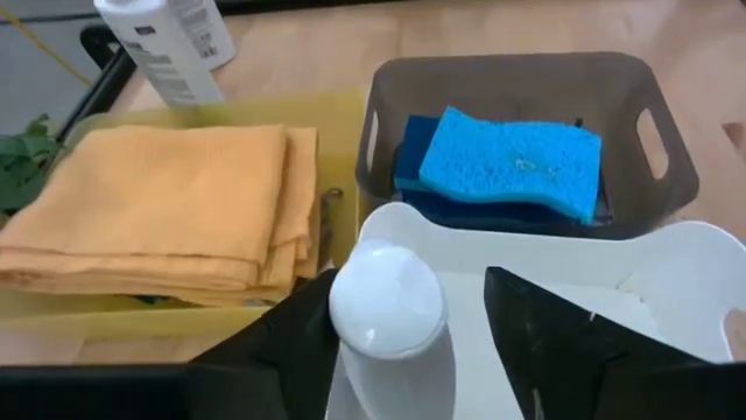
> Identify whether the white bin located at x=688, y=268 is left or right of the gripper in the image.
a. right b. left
a. right
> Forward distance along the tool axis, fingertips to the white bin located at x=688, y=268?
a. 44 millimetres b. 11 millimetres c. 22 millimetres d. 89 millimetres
d. 89 millimetres
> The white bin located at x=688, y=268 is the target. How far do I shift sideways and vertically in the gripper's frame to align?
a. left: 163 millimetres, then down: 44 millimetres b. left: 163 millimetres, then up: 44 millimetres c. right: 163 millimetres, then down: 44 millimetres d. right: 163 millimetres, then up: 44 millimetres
c. right: 163 millimetres, then down: 44 millimetres
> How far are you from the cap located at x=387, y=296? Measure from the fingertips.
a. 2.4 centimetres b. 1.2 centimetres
a. 2.4 centimetres
